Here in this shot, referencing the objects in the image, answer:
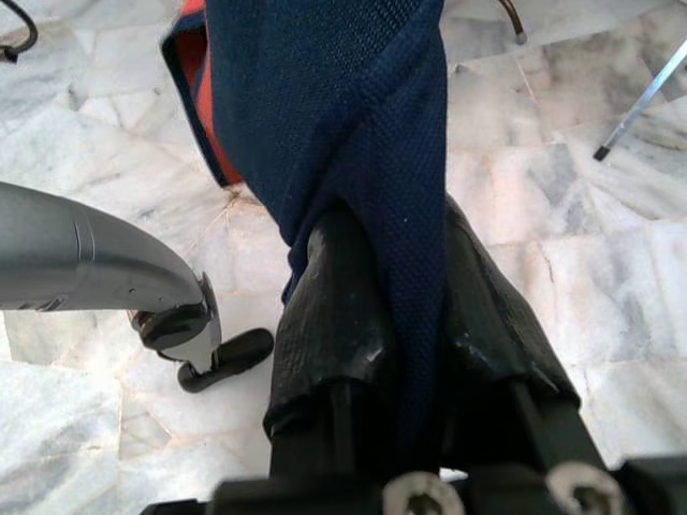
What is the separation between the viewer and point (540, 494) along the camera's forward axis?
0.066 metres

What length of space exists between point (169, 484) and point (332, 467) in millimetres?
835

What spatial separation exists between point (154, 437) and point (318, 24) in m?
0.882

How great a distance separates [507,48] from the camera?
1.199m

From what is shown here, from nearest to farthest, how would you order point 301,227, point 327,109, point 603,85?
1. point 327,109
2. point 301,227
3. point 603,85

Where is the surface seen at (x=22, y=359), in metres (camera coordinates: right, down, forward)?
(-0.657, 0.221, 0.872)

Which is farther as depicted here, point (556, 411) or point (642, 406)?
point (642, 406)

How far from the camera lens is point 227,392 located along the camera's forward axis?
2.668 feet

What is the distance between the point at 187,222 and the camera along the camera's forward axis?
3.179ft

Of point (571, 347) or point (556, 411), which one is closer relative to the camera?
point (556, 411)

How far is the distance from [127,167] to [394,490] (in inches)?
44.92

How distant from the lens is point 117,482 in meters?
0.760

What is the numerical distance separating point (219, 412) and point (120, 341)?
0.263 metres

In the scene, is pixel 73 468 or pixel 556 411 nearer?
pixel 556 411

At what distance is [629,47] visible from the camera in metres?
1.172

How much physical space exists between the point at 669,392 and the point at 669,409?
0.031m

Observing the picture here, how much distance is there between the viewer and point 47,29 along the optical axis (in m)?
1.288

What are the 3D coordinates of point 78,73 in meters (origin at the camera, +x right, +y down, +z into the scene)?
(-0.743, -0.496, 1.197)

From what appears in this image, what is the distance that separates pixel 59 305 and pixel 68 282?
0.099 feet

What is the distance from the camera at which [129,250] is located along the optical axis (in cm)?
37.9

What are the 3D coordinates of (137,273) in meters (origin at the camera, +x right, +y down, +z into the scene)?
(-0.186, 0.020, 0.388)

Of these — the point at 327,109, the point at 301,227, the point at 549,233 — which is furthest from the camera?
the point at 549,233

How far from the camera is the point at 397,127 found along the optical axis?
0.207 feet
